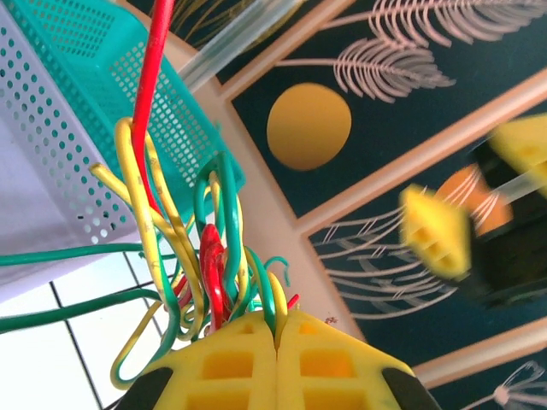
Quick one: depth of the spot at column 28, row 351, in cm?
28.2 cm

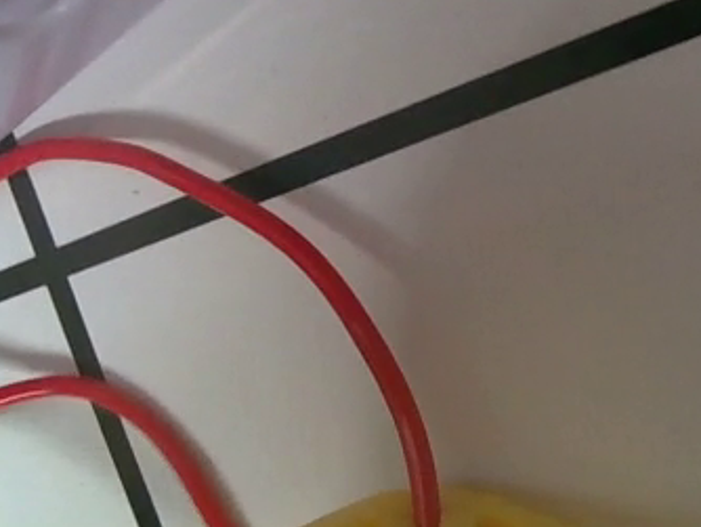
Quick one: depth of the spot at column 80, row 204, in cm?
10.7 cm

